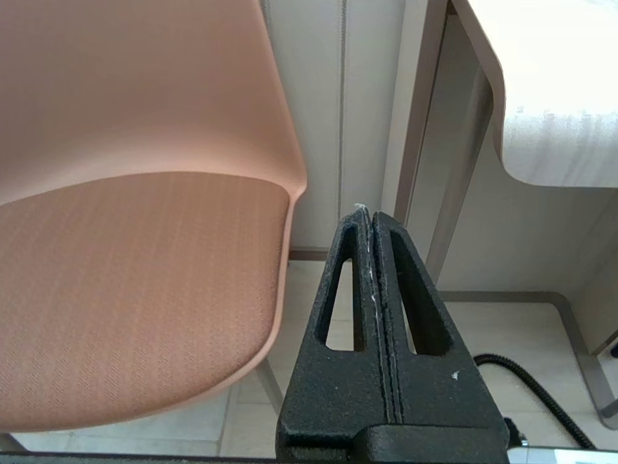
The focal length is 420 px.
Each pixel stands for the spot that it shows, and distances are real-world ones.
Estimate the distance that separates the point at 286,157 and the point at 336,76.
=> About 182mm.
Estimate the distance that separates the point at 58,216 and the point at 570,100.
=> About 703mm.
Estimate the distance that separates the point at 56,422 and the point at 553,360.
=> About 1015mm.
Who's farther from the camera here, the point at 336,76 or the point at 553,360?
=> The point at 553,360.
Is it the point at 58,216 or the point at 56,422 that's closer to the camera?
=> The point at 56,422.
